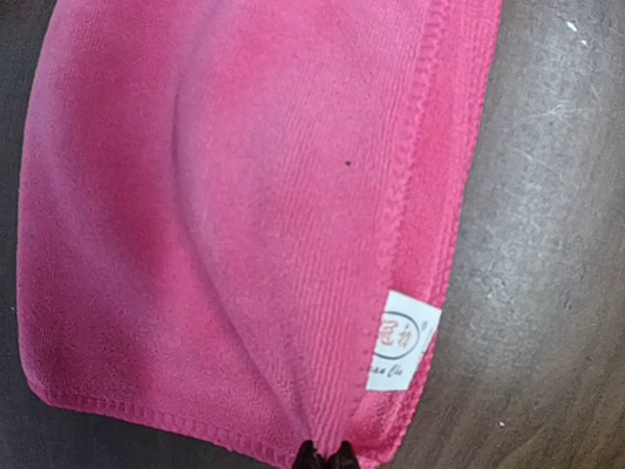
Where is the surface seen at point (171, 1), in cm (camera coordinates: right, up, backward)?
(-4.5, 7.4, -10.6)

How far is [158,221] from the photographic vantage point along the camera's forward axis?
11.6 centimetres

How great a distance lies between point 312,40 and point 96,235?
0.09m

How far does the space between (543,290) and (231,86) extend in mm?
120

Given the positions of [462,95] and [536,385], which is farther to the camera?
[536,385]

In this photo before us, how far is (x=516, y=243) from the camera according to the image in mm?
120

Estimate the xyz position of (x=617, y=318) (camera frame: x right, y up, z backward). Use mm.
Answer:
(118, -31, -119)

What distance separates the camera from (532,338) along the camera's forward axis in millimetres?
124

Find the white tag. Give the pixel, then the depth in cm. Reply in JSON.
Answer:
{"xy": [402, 339], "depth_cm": 9.6}

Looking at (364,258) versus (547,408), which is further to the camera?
(547,408)

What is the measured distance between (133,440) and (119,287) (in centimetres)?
8.2

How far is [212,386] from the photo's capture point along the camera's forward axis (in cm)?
11.7

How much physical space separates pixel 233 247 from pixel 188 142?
3.3cm

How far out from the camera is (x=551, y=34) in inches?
4.24

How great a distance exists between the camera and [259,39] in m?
0.10

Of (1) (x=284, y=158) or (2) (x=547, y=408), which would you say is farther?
(2) (x=547, y=408)

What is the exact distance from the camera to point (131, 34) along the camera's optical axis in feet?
0.35

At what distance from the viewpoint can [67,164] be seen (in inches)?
4.40
